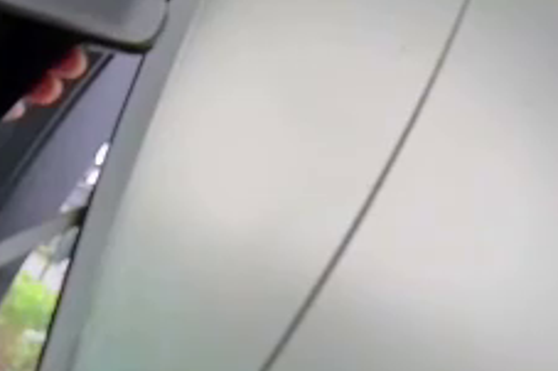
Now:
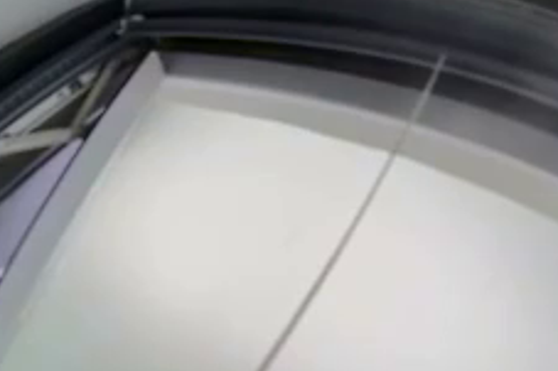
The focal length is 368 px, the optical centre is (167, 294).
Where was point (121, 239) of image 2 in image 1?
[222, 94]
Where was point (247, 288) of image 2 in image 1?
[364, 108]
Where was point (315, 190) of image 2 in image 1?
[410, 12]
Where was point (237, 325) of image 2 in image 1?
[362, 144]
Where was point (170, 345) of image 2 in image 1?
[297, 176]
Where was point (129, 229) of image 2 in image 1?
[227, 84]
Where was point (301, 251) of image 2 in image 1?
[410, 67]
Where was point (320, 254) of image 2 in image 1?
[429, 66]
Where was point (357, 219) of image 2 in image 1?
[456, 32]
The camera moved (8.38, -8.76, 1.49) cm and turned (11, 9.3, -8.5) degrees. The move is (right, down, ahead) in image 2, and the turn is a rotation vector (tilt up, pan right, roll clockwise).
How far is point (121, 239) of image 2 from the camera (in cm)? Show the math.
Same point in image 1: (222, 94)
Lens distortion: too large to triangulate
Depth ≈ 46.3 cm
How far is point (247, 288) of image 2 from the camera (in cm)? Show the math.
Same point in image 1: (364, 108)
Lens distortion: too large to triangulate
Depth ≈ 37.3 cm
